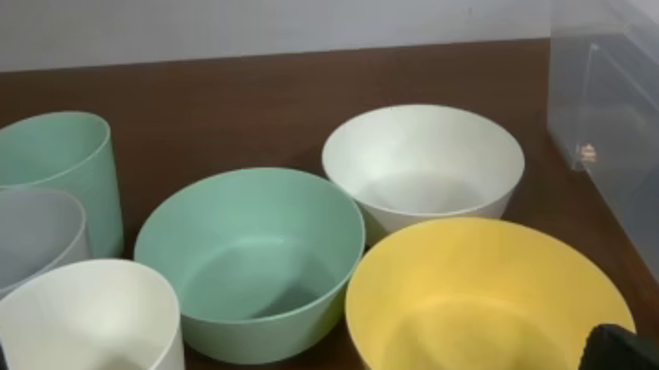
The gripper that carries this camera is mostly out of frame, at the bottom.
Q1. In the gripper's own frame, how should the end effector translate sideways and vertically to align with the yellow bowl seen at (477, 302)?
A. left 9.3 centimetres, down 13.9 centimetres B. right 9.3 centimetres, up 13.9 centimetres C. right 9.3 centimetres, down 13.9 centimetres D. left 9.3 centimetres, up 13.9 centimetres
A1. C

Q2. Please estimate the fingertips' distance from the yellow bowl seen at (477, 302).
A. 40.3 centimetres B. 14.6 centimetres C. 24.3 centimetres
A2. C

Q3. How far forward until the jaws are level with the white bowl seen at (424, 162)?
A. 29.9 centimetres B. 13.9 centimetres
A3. A

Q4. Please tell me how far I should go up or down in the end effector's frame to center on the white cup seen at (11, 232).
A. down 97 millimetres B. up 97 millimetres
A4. A

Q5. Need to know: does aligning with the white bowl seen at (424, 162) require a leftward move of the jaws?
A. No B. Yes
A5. A

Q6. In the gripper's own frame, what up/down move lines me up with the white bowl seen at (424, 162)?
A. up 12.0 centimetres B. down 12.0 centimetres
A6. B

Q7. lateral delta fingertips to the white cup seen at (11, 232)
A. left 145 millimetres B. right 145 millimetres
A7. A

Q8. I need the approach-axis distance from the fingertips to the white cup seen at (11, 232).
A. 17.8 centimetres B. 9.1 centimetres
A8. A

